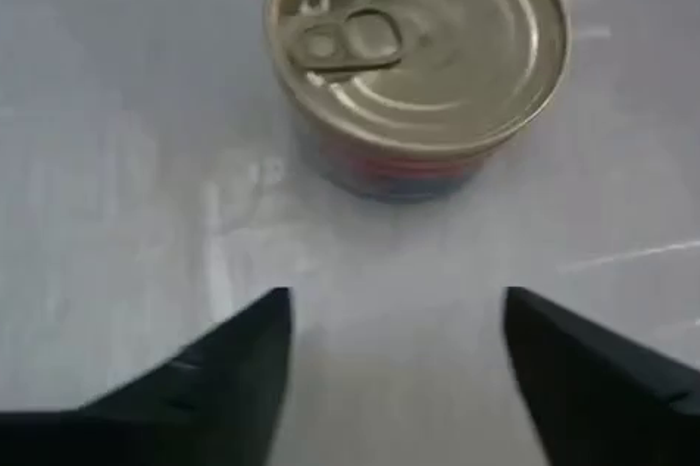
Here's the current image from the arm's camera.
The can lies roughly three inches from the fingertips.
